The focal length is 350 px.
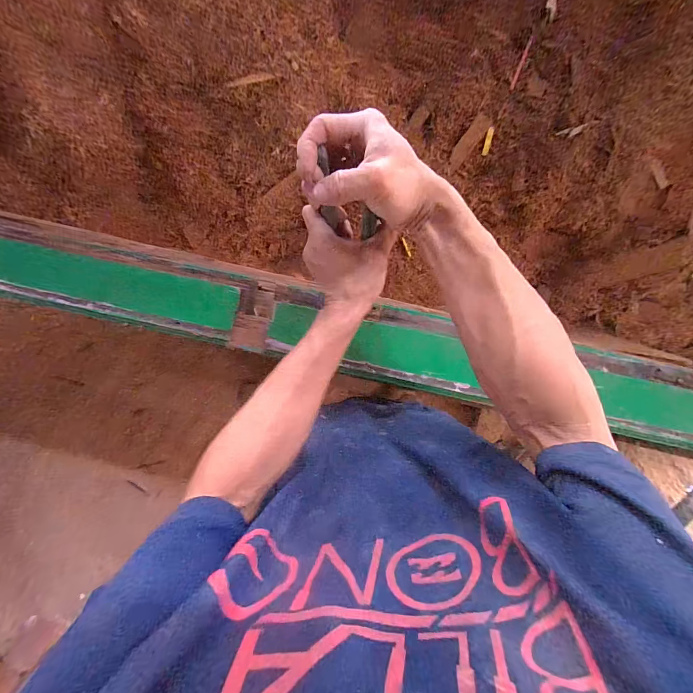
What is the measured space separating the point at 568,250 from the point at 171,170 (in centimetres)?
103.9

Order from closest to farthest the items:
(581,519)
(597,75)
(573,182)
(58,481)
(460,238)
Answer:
(581,519), (460,238), (597,75), (573,182), (58,481)

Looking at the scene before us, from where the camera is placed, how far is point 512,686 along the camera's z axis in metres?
0.177

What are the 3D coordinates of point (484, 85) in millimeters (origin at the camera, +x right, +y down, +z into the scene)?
(286, -542, 736)

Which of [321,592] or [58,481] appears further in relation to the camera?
[58,481]

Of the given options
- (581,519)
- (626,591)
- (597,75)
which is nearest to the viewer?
(626,591)

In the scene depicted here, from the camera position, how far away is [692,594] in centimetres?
18.2

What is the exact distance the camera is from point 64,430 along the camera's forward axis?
1322mm

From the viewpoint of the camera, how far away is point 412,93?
0.769 m

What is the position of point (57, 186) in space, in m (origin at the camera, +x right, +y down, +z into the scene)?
(-0.683, -0.378, 0.839)

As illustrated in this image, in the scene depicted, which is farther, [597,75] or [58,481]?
[58,481]

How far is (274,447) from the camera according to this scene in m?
0.333

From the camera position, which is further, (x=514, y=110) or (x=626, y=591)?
(x=514, y=110)

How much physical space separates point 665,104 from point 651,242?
331mm

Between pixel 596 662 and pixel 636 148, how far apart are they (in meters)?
0.975

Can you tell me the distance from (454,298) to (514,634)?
9.30 inches

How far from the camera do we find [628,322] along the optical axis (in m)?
1.060

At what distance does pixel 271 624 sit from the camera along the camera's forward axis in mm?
224

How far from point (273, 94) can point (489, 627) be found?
0.909 m

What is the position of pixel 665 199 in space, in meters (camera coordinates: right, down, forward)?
(0.751, -0.345, 0.836)

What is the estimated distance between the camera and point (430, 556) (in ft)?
0.923

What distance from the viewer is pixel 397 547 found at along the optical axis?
0.291 m

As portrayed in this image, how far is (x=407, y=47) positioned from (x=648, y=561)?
92.2cm
